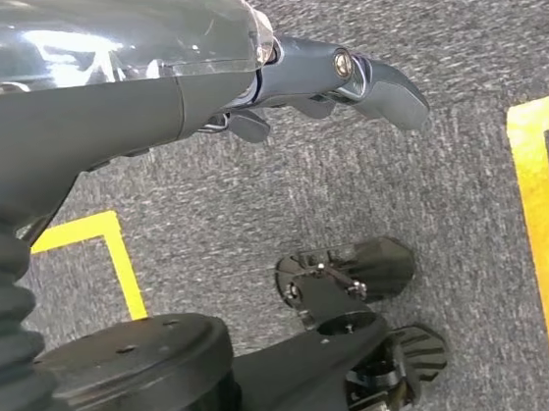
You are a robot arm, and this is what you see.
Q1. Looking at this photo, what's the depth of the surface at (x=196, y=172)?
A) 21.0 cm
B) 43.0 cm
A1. B) 43.0 cm

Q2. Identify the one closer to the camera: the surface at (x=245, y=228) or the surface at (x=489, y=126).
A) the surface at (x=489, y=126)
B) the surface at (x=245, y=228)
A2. A) the surface at (x=489, y=126)

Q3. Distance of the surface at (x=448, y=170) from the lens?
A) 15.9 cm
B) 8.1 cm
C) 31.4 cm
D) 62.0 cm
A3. C) 31.4 cm

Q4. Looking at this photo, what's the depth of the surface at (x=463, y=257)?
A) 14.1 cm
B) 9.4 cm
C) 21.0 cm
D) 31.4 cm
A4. D) 31.4 cm

